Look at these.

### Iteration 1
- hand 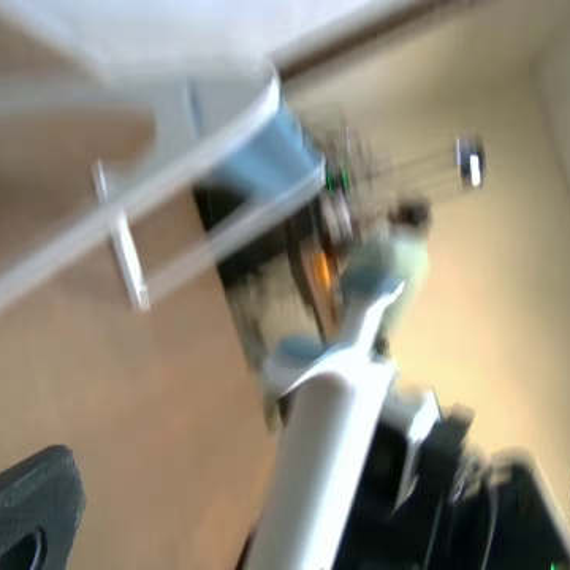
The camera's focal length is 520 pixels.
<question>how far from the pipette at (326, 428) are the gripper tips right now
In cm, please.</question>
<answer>5.5 cm in a straight line.</answer>

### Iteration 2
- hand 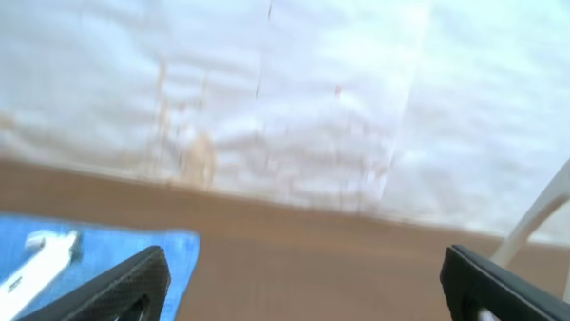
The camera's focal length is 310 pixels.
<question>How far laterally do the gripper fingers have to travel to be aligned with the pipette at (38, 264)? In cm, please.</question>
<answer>29.6 cm left, more or less.</answer>
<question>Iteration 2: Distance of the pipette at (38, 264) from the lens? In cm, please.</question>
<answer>It's 33.7 cm away.</answer>
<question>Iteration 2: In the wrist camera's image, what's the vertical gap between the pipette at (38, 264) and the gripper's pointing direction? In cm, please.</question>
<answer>Go 18.8 cm down.</answer>
